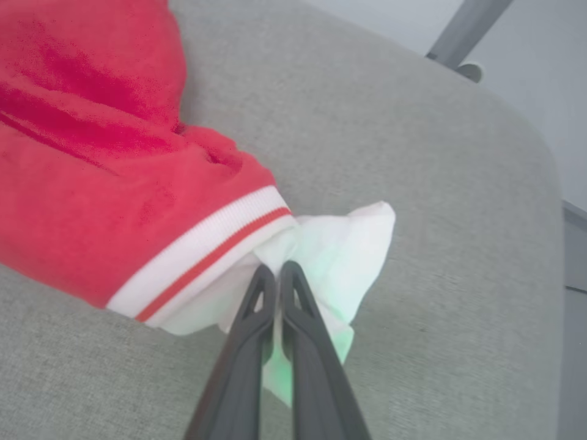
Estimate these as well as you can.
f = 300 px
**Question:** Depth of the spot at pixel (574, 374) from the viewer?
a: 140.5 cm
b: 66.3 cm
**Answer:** b

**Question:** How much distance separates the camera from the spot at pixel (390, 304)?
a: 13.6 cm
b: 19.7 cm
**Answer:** b

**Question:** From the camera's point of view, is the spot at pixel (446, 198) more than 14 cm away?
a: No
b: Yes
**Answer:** b

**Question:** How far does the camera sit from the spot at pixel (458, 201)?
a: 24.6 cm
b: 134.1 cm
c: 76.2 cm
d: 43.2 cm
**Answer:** a

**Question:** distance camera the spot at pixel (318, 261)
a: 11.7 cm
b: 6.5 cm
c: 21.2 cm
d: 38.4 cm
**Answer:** a

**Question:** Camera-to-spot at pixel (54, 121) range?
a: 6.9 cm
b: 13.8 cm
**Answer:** b

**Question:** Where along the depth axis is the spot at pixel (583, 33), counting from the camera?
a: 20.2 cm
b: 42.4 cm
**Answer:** b

